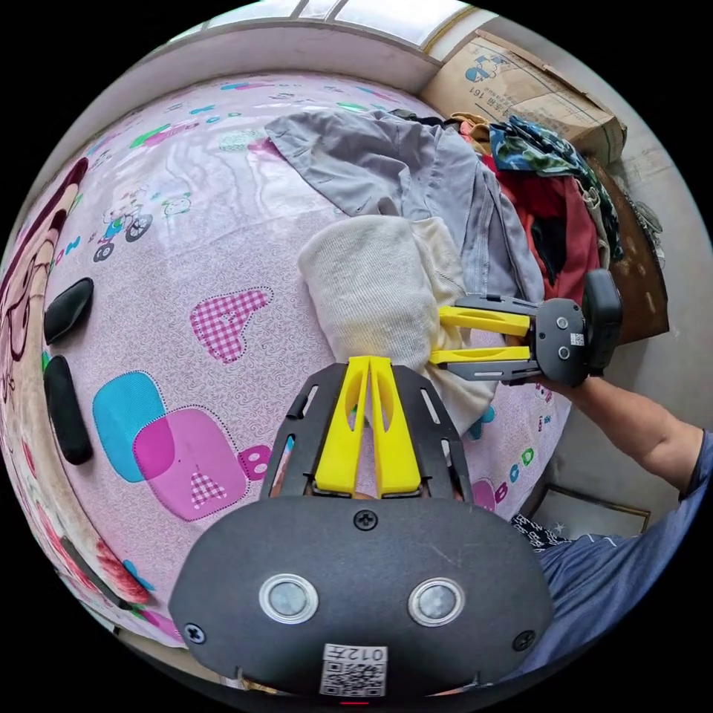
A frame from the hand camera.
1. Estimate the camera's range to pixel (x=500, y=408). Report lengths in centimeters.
approx. 36.6 centimeters
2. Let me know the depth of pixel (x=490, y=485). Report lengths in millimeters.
approx. 323 millimeters
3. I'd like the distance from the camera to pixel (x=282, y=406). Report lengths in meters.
approx. 0.231 meters
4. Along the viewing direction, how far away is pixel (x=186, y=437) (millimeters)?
approx. 186 millimeters
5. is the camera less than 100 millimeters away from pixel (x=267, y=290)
nope
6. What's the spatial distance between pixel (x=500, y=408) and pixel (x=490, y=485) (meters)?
approx. 0.160 meters
